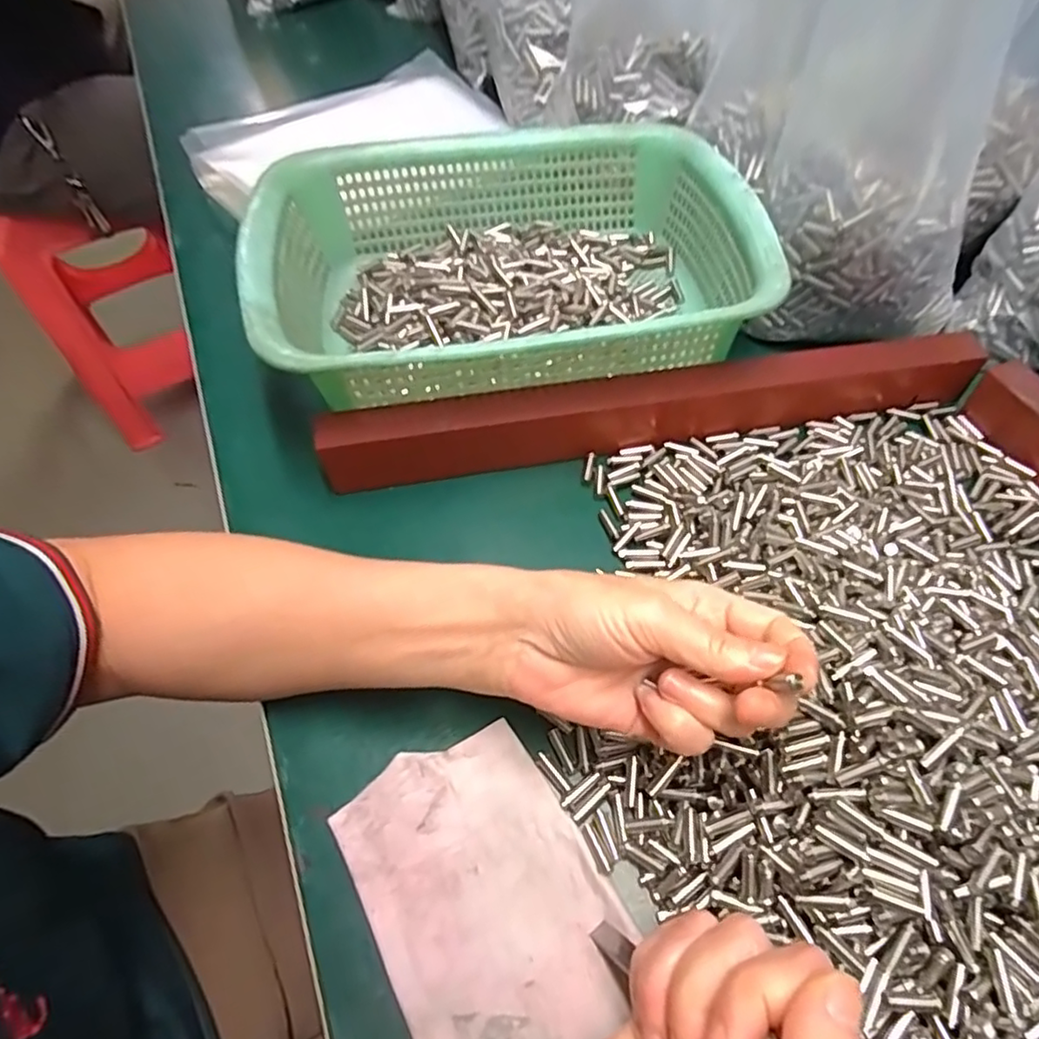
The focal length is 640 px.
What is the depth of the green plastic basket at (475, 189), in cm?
39.8
